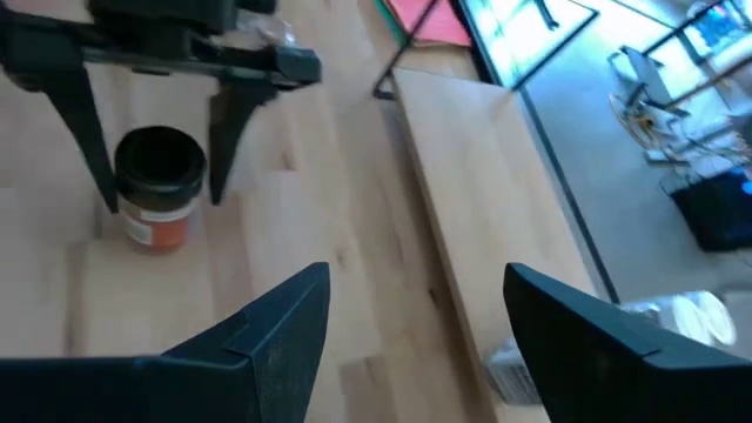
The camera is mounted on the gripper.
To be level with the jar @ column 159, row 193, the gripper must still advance 10.1 cm.
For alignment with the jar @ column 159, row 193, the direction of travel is left.
